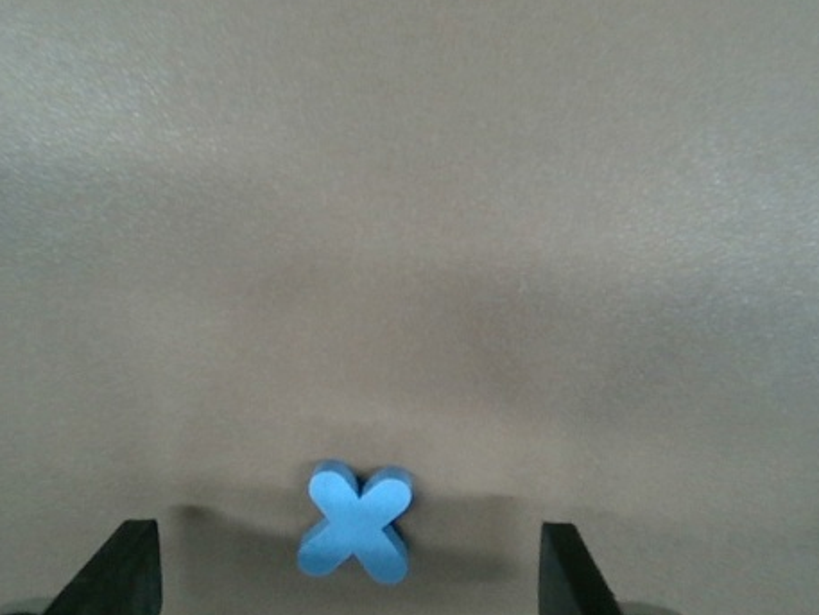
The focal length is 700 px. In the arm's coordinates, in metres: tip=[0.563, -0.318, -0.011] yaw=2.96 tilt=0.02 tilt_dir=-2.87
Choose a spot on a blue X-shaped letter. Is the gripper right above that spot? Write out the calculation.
Blue X-shaped letter: at (357, 520)
Where the gripper would land: (349, 566)
Error right in the picture ≈ 0.003 m
Error up in the picture ≈ 0.016 m
Picture right, in the arm's axes = (cos(yaw), sin(yaw)) = (cos(2.96), sin(2.96)) = (-0.984, 0.181)
Picture up, in the arm's axes = (-sin(yaw), cos(yaw)) = (-0.181, -0.984)
Move = error right * picture right + error up * picture up = 0.003 * (-0.984, 0.181) + 0.016 * (-0.181, -0.984) = (-0.006, -0.015) m
Target = tip + move = (0.563, -0.318) + (-0.006, -0.015) = (0.557, -0.333) m
Length of the move = sqrt((-0.006)^2 + (-0.015)^2) = 0.016 m
Lined up (within 0.02 m)? 0.016 < 0.02, so yes
